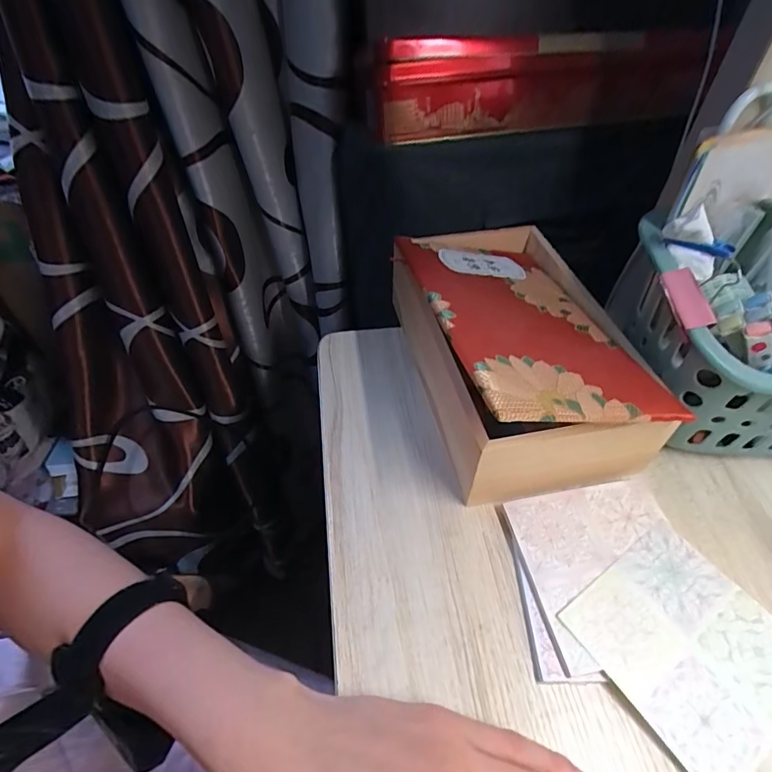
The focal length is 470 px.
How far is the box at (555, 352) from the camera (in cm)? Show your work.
Edges: (496, 229), (587, 485)
Real size ≈ 20.6 cm
Size in the image = √((587 − 496)² + (485 − 229)²) = 272 px
Depth = focal length × real size / size in the image = 470 × 20.6 / 272 = 35.6 cm
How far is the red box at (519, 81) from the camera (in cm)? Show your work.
Edges: (375, 90), (702, 71)
Real size ≈ 29.5 cm
Size in the image = √((702 − 375)² + (90 − 71)²) = 328 px
Depth = focal length × real size / size in the image = 470 × 29.5 / 328 = 42.3 cm
